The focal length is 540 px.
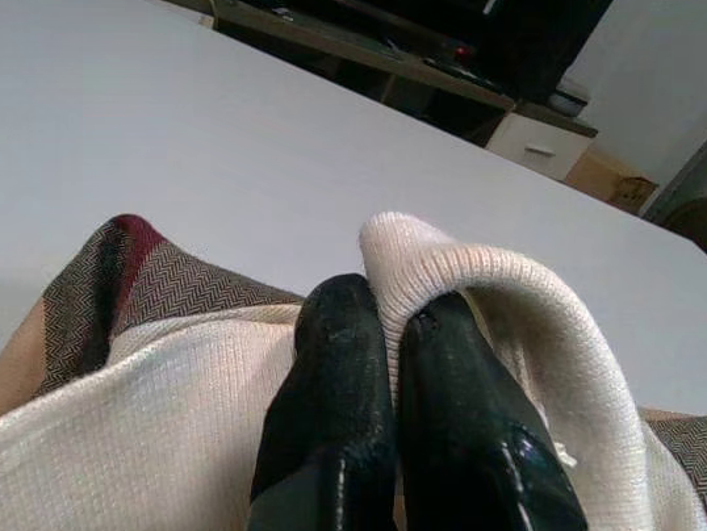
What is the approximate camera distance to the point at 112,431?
3.30 inches

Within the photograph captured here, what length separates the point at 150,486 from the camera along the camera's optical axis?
8.3cm

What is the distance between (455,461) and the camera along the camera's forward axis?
61 millimetres

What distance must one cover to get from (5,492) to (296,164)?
307 millimetres

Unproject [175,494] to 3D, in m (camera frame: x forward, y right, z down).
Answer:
(0.084, -0.028, 0.037)

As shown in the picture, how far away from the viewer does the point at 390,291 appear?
0.08m

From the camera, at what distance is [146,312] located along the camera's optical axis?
11.5 centimetres

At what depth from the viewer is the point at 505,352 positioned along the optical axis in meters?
0.09

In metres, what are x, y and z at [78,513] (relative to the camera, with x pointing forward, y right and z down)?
(0.077, -0.040, 0.036)

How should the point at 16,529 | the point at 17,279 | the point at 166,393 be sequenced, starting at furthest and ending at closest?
the point at 17,279, the point at 166,393, the point at 16,529

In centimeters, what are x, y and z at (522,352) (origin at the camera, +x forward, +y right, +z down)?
(8.8, 2.8, 1.4)

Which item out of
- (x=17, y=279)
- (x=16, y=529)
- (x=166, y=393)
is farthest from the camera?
(x=17, y=279)

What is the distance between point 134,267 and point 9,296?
0.08m

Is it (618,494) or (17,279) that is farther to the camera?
(17,279)

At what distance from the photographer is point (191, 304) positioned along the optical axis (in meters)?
0.12

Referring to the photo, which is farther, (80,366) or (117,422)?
(80,366)

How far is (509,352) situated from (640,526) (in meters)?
0.03

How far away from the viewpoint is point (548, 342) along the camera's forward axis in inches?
3.32

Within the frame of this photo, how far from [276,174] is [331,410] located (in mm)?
287

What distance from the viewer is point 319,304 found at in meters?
0.08

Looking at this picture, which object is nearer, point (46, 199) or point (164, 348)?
point (164, 348)

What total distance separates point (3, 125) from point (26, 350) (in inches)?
6.95

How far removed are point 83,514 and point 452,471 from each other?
0.181 feet
